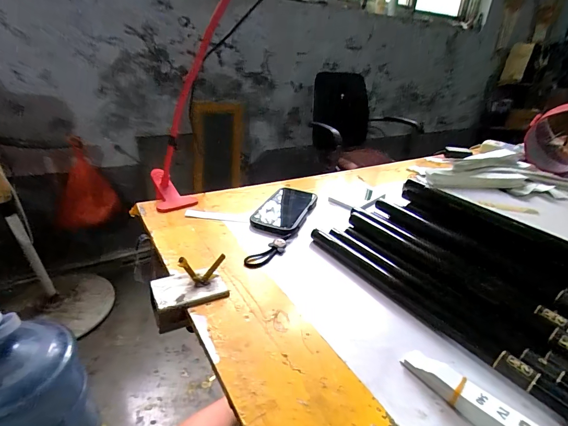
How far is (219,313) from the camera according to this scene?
362 mm

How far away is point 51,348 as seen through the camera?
2.403ft

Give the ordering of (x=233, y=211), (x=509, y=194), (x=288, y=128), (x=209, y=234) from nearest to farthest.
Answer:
(x=209, y=234), (x=233, y=211), (x=509, y=194), (x=288, y=128)

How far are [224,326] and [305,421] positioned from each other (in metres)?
0.125

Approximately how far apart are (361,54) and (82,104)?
1464 mm

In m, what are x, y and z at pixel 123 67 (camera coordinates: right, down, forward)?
(-0.667, -0.608, 1.338)

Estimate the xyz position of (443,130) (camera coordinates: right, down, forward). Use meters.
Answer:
(1.201, -0.623, 2.419)

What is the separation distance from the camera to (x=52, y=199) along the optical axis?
4.472ft

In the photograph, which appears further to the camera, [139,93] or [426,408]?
[139,93]

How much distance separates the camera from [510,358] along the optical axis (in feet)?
1.014

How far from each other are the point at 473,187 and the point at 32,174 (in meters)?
1.535

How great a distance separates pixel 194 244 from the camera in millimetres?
478

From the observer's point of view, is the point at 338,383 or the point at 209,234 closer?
the point at 338,383

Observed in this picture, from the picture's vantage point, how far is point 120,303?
4.330ft

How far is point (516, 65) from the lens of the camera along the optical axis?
2189 mm

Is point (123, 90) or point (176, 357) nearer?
point (176, 357)

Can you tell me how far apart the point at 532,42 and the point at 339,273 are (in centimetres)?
262.0

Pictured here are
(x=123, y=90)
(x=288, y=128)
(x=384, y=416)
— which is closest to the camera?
(x=384, y=416)

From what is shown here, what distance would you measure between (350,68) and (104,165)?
1419 mm

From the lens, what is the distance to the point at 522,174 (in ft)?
2.501

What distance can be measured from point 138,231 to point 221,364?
1354 mm

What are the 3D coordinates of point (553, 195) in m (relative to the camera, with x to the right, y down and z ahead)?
(0.608, -0.039, 0.725)

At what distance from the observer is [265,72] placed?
164.2cm
